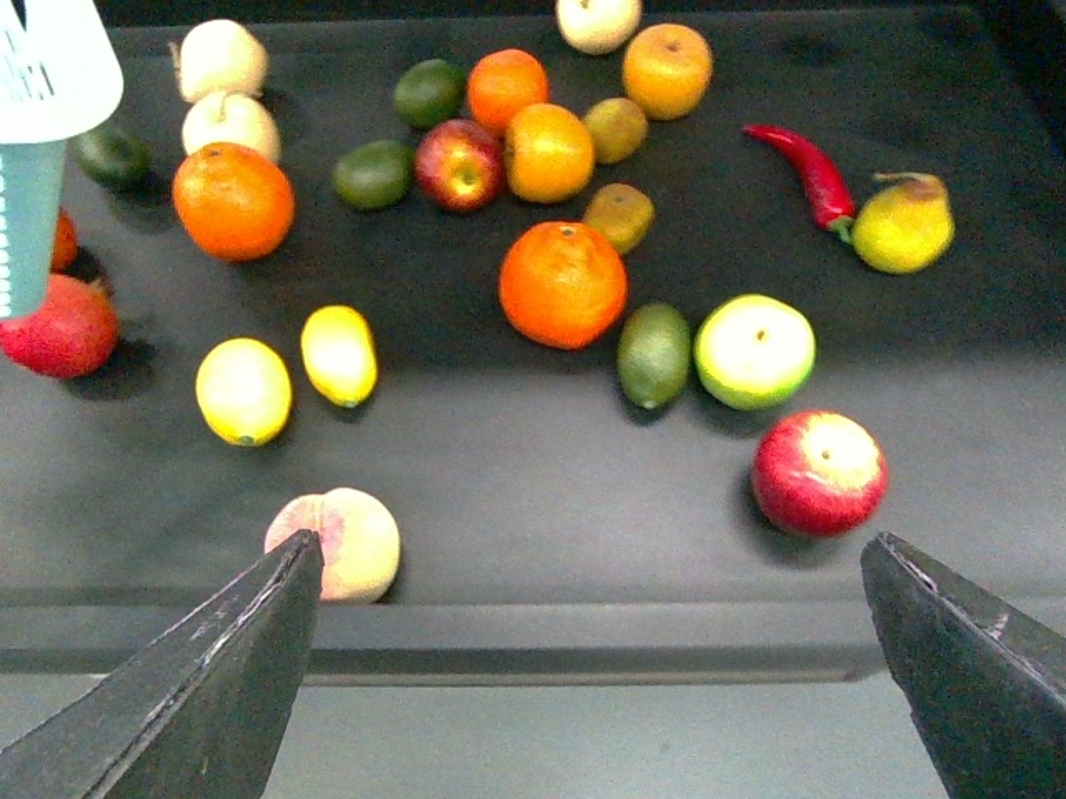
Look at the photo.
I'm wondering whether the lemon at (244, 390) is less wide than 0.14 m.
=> Yes
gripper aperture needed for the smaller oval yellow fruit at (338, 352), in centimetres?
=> My estimate is 5.5 cm.
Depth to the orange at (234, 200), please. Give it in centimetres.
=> Close to 53.5 cm.
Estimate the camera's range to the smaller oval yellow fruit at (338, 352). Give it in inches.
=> Around 19.7 in.
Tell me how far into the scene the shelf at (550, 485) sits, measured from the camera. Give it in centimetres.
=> 48.5 cm from the camera.
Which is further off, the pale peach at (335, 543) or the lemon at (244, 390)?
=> The lemon is the more distant one.
